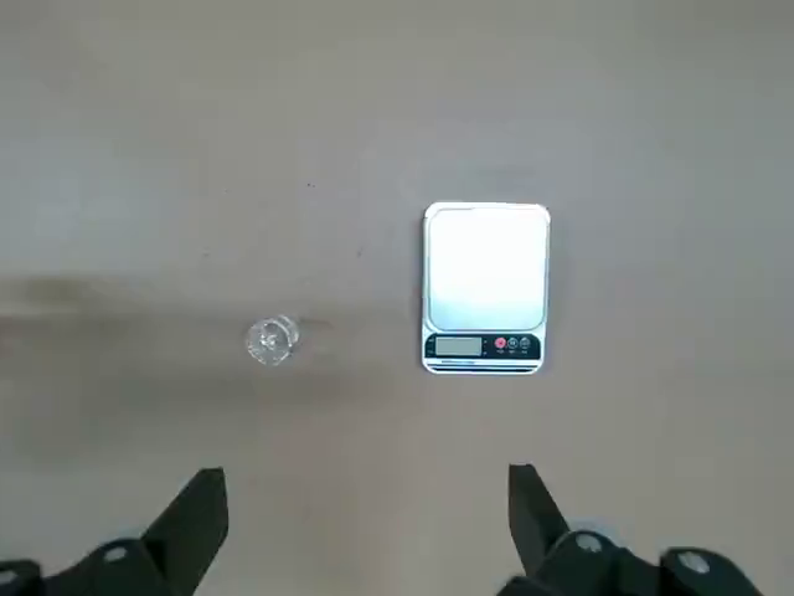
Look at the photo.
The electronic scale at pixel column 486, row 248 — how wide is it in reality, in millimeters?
141 mm
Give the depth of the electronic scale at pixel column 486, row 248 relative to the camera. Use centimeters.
54.8 cm
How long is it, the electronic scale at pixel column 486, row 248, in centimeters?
20.0 cm
